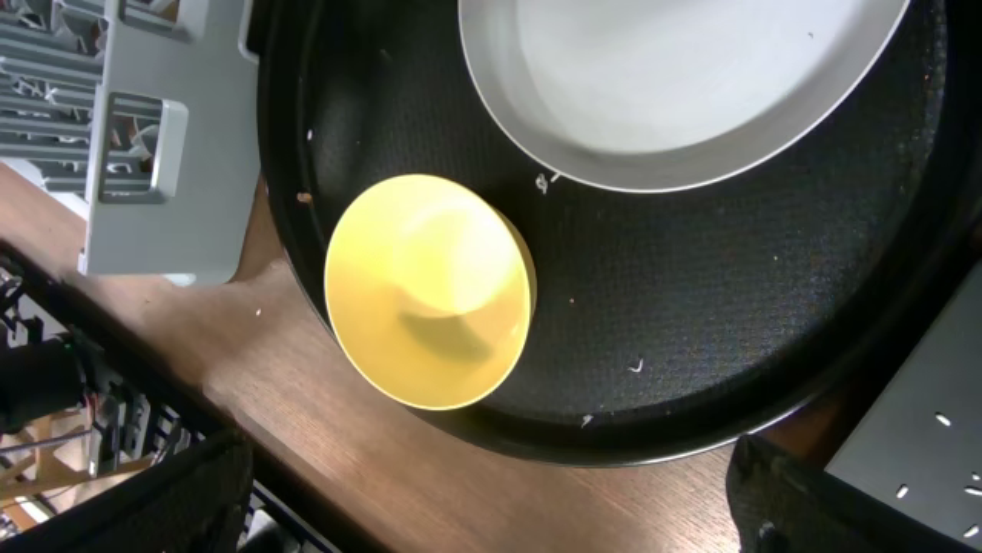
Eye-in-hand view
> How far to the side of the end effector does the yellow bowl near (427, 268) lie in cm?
Probably 3.7 cm left.
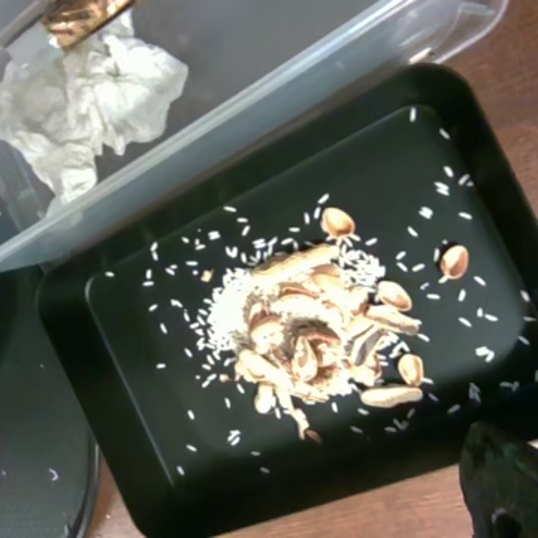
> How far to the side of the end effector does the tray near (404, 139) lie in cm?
Probably 9.9 cm right.
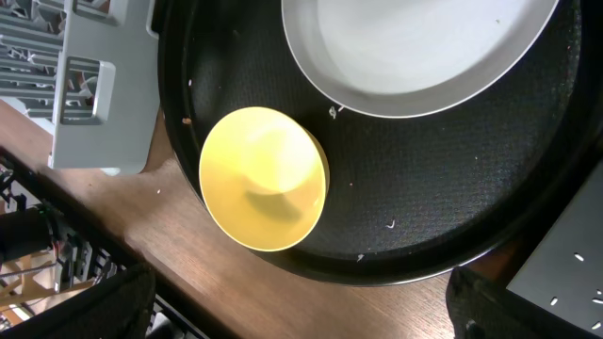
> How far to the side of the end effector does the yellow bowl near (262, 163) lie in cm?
Probably 3.7 cm left.
